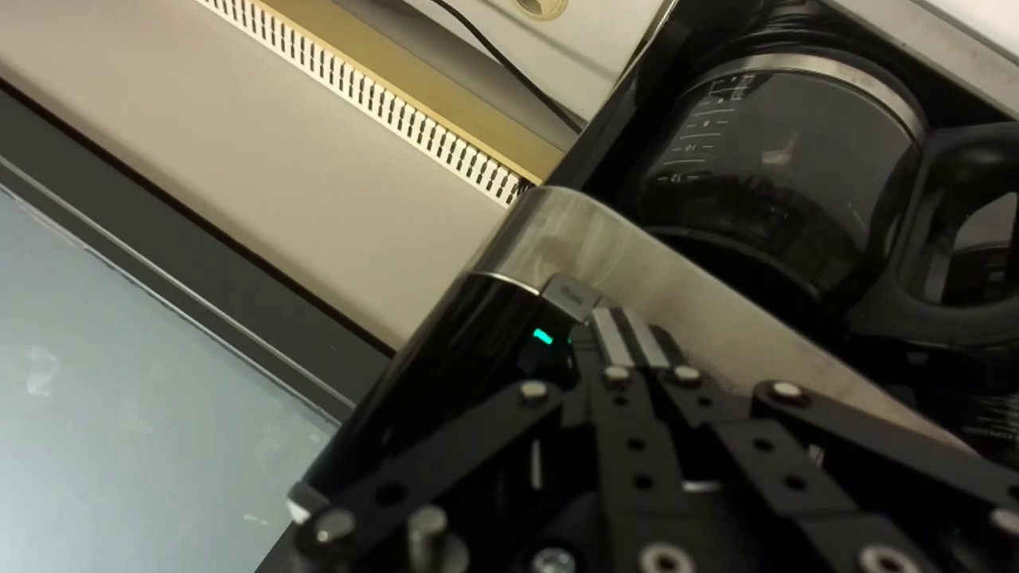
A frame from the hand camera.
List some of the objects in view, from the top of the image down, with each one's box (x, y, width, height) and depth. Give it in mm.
1. black coffee maker: [547, 0, 472, 452], 263 mm
2. white slotted plastic strip: [196, 0, 335, 207], 626 mm

